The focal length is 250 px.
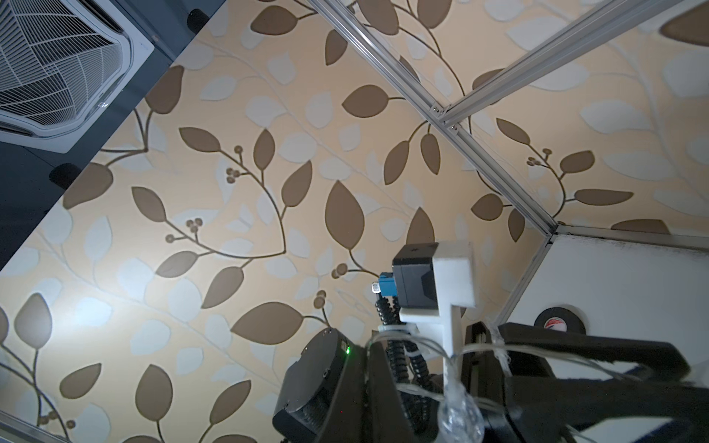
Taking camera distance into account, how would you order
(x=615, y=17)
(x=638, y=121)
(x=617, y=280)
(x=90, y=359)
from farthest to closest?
(x=90, y=359)
(x=617, y=280)
(x=638, y=121)
(x=615, y=17)

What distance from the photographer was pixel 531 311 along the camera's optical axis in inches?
23.32

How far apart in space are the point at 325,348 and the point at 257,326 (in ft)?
1.503

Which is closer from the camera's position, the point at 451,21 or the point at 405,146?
the point at 451,21

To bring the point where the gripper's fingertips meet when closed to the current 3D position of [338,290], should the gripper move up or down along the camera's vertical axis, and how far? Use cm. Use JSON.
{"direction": "down", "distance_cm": 11.8}

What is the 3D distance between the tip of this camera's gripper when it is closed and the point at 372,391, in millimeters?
24

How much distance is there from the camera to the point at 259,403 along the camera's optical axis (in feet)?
1.927

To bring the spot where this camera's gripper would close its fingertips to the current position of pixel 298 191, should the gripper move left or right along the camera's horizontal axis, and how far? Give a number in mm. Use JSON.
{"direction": "left", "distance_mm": 144}

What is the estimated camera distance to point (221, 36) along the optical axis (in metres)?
0.538

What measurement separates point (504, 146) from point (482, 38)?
0.245m

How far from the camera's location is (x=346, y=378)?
0.073 meters

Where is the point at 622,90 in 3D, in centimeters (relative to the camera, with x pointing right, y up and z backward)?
(35.6, 16.0, -33.5)

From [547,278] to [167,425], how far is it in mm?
936

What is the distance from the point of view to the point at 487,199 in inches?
26.58

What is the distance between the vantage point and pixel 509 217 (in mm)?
690

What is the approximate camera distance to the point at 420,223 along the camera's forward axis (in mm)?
643

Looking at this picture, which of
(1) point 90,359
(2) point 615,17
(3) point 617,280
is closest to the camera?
(2) point 615,17

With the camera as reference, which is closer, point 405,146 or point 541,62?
point 541,62

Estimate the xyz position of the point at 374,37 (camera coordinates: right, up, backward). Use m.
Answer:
(0.034, 0.383, -0.565)

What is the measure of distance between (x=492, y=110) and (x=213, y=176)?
1.996 ft

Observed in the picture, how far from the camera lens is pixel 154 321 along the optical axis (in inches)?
21.15

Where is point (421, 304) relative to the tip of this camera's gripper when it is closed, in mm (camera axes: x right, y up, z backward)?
(40, -3, -69)

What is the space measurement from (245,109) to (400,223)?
0.441 m

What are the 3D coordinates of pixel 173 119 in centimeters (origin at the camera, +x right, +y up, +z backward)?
(-39.8, 19.3, -52.7)

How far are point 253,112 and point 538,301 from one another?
77.8 cm

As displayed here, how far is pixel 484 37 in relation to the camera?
1.306 feet

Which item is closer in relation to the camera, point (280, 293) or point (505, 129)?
point (505, 129)
